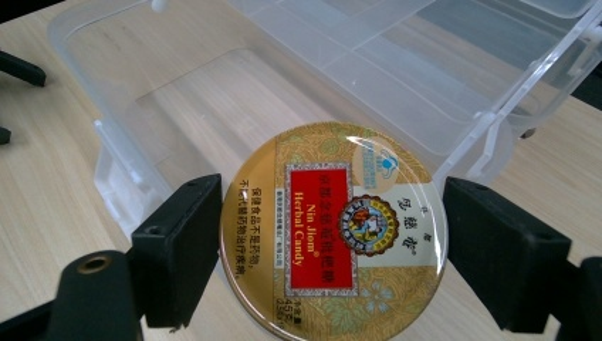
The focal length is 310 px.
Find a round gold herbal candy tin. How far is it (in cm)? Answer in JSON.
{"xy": [335, 223], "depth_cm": 8.7}
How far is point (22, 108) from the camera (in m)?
0.335
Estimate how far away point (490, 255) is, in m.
0.075
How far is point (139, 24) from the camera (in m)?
0.411
